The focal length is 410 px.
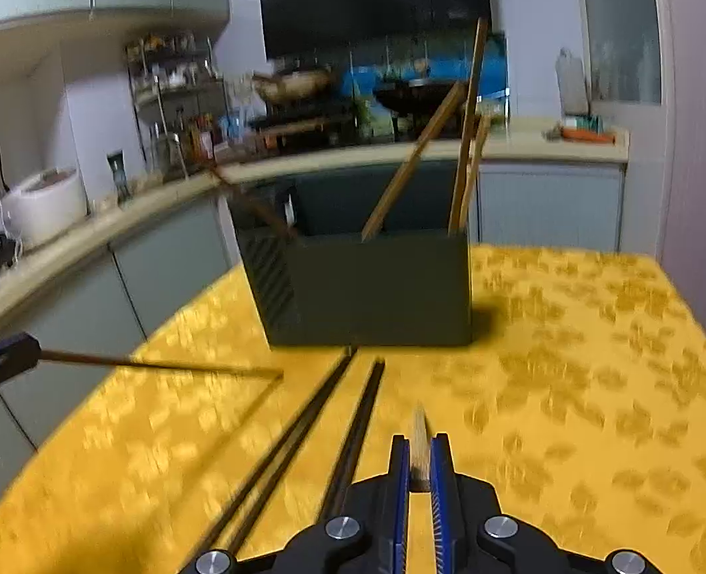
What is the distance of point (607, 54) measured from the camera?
915 mm

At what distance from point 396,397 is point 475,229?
2.676 ft

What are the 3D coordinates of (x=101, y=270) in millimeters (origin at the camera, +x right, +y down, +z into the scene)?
(-607, -62, 855)

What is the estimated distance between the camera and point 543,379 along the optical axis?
30.4 centimetres

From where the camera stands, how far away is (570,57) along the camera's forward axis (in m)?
1.100

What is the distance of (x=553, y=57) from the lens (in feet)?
3.925

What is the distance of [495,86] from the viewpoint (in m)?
1.322

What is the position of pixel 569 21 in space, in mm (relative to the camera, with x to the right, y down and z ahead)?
(718, -1009, 1109)

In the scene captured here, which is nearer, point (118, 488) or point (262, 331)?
point (118, 488)

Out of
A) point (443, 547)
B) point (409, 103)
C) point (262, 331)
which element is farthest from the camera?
point (409, 103)

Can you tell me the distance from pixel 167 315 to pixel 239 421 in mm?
862

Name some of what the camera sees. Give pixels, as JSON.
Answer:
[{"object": "light wooden chopstick", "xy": [419, 450]}]

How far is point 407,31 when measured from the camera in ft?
4.028

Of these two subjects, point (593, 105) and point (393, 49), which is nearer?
point (593, 105)

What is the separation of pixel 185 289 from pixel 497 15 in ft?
4.604

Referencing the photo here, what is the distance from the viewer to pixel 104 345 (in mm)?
855

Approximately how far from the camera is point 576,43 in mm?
1138

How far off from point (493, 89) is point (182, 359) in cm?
139.5
